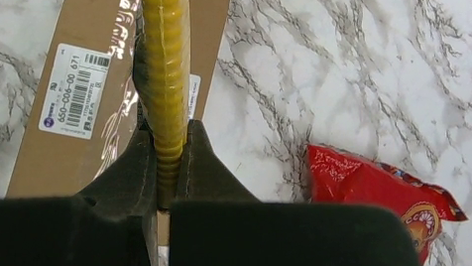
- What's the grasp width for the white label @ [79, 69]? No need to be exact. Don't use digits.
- Five centimetres
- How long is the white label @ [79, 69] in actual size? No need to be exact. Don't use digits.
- Eight centimetres
